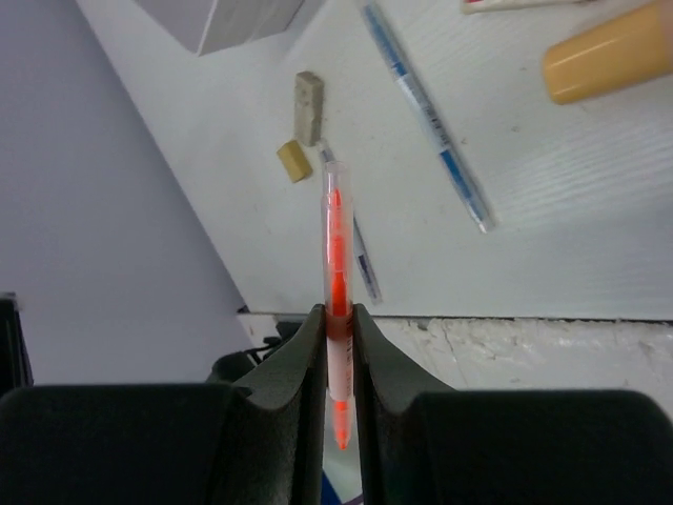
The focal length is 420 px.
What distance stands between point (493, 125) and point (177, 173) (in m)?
0.605

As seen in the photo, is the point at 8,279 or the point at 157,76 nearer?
the point at 157,76

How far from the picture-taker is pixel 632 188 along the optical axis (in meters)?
0.174

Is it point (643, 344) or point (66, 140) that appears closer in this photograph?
point (643, 344)

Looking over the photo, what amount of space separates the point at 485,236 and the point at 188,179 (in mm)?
537

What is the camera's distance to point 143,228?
72.4 cm

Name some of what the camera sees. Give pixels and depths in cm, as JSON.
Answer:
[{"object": "tan eraser", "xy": [294, 160], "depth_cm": 35.8}, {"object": "thin orange pen", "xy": [337, 237], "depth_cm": 12.6}]

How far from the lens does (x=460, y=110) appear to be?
0.726 ft

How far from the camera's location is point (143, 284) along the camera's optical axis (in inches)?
28.18

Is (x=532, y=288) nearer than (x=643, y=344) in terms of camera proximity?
No

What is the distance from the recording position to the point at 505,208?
228 millimetres

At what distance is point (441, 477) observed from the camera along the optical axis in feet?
0.114

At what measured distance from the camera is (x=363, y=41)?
250 mm

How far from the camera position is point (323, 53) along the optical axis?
281mm

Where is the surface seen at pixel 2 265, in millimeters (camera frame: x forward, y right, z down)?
(621, -520, 10)

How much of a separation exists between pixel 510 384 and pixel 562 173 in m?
0.157

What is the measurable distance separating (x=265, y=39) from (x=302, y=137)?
0.269 ft

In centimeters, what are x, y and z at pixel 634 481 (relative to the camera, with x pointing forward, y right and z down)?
(2.9, 2.1, 1.6)
